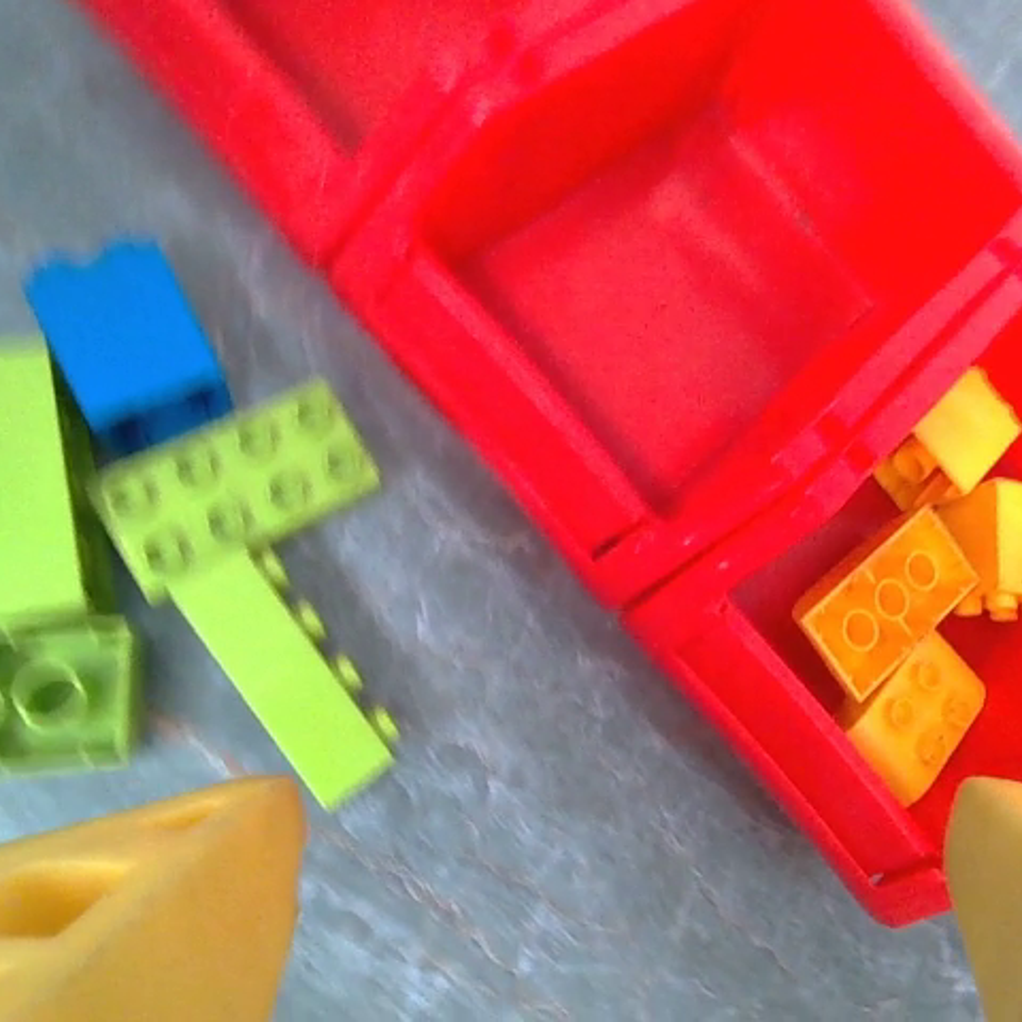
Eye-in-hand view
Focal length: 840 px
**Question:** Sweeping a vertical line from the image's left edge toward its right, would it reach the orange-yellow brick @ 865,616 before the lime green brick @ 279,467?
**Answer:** No

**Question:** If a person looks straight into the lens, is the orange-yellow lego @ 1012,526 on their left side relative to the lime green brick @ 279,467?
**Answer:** Yes

